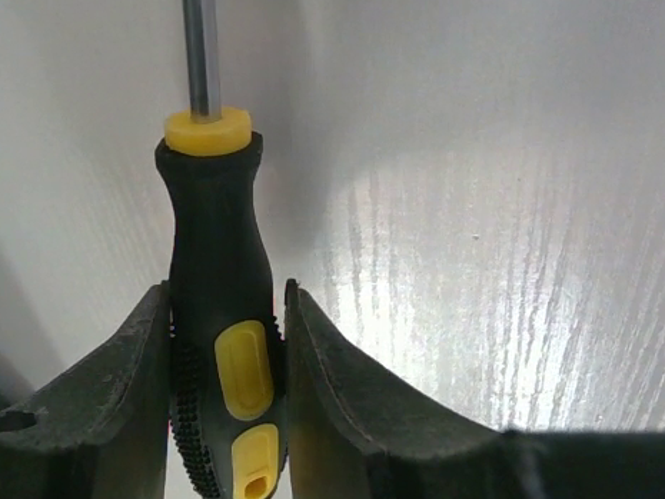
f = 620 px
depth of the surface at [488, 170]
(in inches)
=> 6 inches.
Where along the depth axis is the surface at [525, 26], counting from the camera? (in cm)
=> 12 centimetres.
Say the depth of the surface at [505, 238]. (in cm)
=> 16 centimetres.
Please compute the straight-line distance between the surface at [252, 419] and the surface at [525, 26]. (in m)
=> 0.10 metres.
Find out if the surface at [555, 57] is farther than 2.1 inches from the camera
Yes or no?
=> Yes.
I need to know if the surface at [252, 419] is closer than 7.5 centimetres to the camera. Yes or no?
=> No.
